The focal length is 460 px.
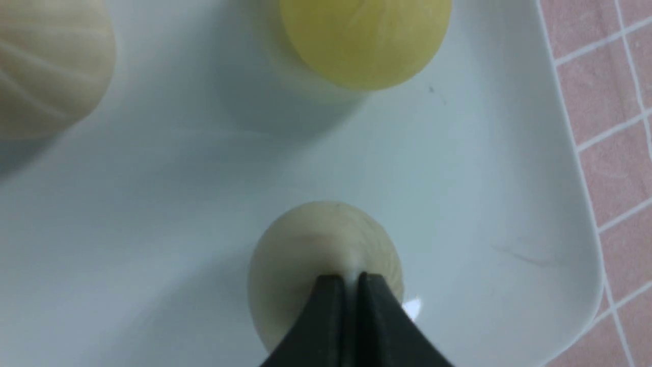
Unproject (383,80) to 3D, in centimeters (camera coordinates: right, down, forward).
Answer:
(1.7, -3.4, 14.3)

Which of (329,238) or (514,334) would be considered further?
(514,334)

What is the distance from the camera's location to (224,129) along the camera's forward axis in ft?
0.51

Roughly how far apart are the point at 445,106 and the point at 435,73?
0.045ft

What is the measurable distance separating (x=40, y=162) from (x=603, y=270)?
0.769 ft

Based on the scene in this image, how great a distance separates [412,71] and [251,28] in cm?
5.6

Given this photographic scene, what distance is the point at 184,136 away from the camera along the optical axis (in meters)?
0.15

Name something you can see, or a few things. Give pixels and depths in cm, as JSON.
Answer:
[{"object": "pinched beige bun", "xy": [326, 239], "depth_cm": 12.3}, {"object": "yellow bun", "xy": [364, 41], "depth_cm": 13.4}, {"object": "plate", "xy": [509, 214], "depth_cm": 19.5}, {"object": "free beige bun", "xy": [46, 67], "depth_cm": 10.4}]

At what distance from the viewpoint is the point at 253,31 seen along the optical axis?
15.5 cm

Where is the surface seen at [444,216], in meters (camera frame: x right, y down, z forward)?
(0.047, 0.011, 0.186)

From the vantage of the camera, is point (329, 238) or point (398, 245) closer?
point (329, 238)

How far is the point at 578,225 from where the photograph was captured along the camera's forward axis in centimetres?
20.7

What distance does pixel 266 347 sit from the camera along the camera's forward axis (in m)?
0.13

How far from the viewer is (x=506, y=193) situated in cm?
19.4

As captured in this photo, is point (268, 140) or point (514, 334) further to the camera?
point (514, 334)

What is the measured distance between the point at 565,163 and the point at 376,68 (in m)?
0.11

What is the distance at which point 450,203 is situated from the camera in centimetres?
18.6

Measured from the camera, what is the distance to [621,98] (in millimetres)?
220
